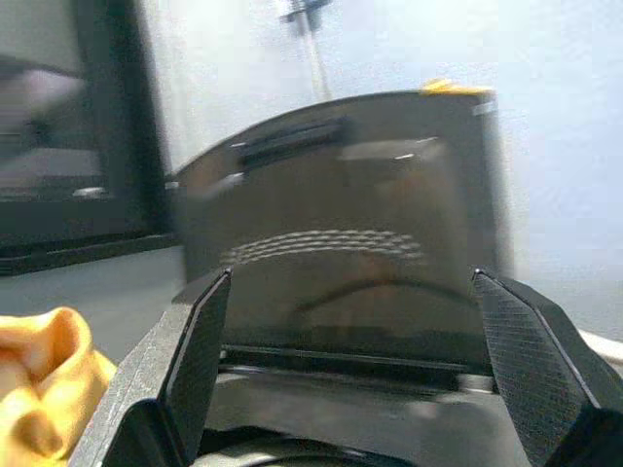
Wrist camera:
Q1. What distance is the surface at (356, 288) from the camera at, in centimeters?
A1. It's roughly 44.3 centimeters from the lens.

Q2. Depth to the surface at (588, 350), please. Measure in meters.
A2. It's about 0.073 meters away.

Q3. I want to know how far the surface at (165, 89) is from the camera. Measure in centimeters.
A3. About 72.2 centimeters from the camera.

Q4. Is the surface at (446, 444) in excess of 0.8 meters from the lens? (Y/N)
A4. N.

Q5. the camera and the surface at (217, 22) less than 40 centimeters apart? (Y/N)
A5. N.

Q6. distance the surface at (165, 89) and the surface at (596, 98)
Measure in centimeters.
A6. Somewhere around 66.9 centimeters.

